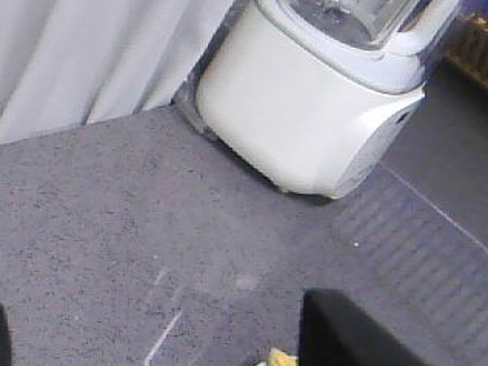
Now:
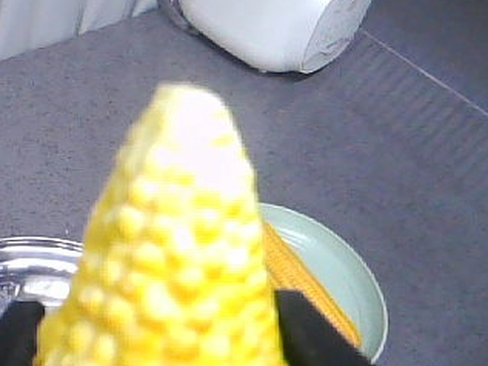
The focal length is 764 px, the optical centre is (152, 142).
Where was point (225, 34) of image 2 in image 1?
[251, 145]
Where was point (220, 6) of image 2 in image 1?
[250, 114]
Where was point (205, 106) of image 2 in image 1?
moved
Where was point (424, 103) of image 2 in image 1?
[444, 246]
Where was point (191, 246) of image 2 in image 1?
out of view
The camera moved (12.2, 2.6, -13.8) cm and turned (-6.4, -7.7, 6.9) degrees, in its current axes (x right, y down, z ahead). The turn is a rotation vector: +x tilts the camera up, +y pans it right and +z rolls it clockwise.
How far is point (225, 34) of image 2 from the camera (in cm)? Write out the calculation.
Same point in image 1: (251, 145)
Lens distortion: small
With the camera's turn undone = (251, 145) rotated by (6.4, 7.7, -6.9) degrees = (353, 40)
Parallax in x = 353 - 225 = 128 px
Pixels from centre = 353 - 152 = 201 px
Depth = (focal length · move right - pixels from centre · move ahead) / parallax = (764 · 12.2 - 201 · (-13.8)) / 128 = (9320.8 - (-2773.8)) / 128 = 12094.6 / 128 = 94.5 cm
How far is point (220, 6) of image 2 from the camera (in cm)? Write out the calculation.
Same point in image 1: (250, 114)
Lens distortion: small
With the camera's turn undone = (250, 114) rotated by (6.4, 7.7, -6.9) degrees = (349, 8)
Parallax in x = 349 - 220 = 129 px
Pixels from centre = 349 - 152 = 197 px
Depth = (focal length · move right - pixels from centre · move ahead) / parallax = (764 · 12.2 - 197 · (-13.8)) / 129 = (9320.8 - (-2718.6)) / 129 = 12039.4 / 129 = 93.3 cm
